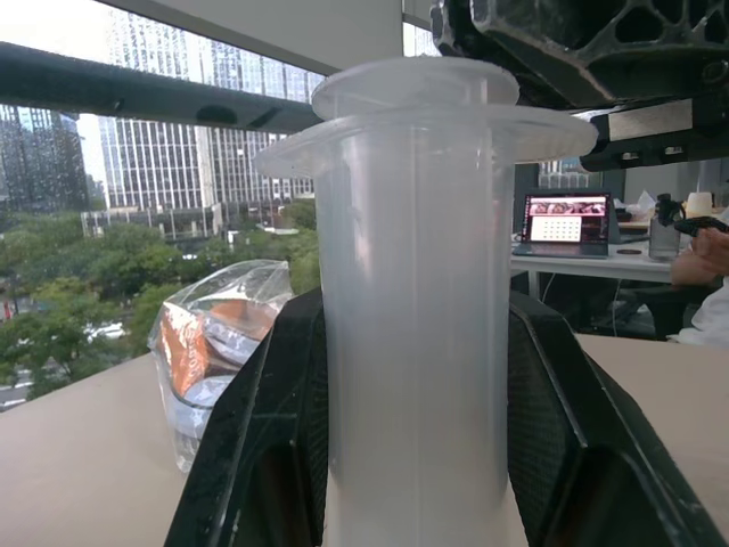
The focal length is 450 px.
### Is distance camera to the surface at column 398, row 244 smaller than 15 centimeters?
yes

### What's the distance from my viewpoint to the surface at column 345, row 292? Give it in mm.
77

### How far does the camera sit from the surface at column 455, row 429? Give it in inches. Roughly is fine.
3

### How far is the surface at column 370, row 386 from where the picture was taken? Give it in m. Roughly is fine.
0.08

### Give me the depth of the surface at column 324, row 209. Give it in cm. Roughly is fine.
8

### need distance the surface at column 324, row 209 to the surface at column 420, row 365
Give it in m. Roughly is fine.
0.03

